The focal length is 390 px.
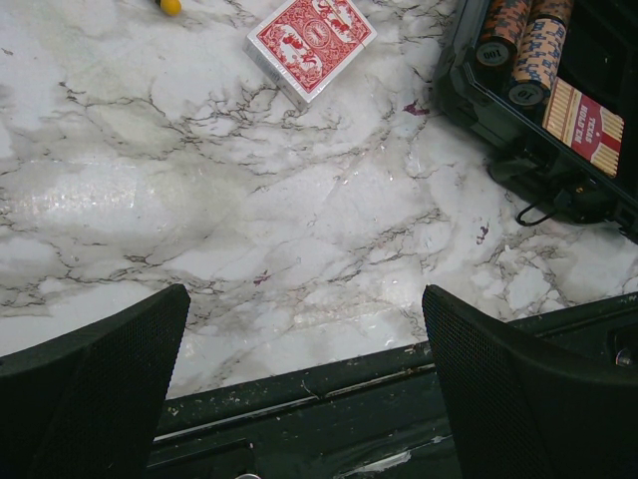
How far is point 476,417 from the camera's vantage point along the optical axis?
4.00 inches

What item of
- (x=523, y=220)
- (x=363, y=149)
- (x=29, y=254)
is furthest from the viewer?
(x=523, y=220)

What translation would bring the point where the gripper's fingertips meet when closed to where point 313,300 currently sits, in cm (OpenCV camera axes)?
(0.0, 2.6, 16.5)

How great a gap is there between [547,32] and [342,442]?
39.4cm

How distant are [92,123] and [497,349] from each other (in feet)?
0.914

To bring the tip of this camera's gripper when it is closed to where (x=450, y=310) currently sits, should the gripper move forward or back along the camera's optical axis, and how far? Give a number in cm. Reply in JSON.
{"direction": "back", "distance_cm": 2.7}

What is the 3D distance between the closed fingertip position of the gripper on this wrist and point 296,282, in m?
0.161

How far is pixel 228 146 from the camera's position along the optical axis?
0.955ft

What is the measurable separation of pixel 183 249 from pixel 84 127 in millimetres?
103

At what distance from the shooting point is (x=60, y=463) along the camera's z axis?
0.078 metres

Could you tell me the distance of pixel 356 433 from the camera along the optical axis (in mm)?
327

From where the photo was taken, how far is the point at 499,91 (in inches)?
13.45

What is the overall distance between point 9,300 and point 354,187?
25.3 centimetres

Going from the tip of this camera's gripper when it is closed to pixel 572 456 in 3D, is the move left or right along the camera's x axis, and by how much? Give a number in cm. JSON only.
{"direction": "right", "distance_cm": 4.9}

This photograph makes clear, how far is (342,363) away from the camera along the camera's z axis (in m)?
0.325

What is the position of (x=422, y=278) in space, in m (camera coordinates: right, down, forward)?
(0.090, 0.031, 0.351)

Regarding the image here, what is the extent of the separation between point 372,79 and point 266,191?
137 millimetres

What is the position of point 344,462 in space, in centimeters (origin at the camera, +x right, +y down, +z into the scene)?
(1.8, 18.1, 32.1)

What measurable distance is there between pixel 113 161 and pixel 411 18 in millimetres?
281

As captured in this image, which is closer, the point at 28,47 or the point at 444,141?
the point at 28,47

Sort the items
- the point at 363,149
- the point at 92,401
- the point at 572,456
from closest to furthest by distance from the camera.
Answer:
the point at 572,456, the point at 92,401, the point at 363,149

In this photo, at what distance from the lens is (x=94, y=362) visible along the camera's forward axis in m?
0.089

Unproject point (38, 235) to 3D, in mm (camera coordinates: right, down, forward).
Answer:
(-182, -6, 247)

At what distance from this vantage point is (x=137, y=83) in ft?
0.882

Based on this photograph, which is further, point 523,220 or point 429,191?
point 523,220

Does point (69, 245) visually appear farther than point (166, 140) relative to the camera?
No

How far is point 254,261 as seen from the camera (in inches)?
11.70
